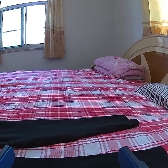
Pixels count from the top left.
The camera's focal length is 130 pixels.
Along the viewing direction, how far away is the folded pink quilt at (118, 66) (metres)?
1.27
camera to pixel (138, 65) distance pls
Give it in metres.
1.31
From the camera, how far is pixel (111, 74) (metres)?
1.31
For this image, is pixel (34, 40) less than 4.5 metres away from the camera? (yes/no)
Yes.
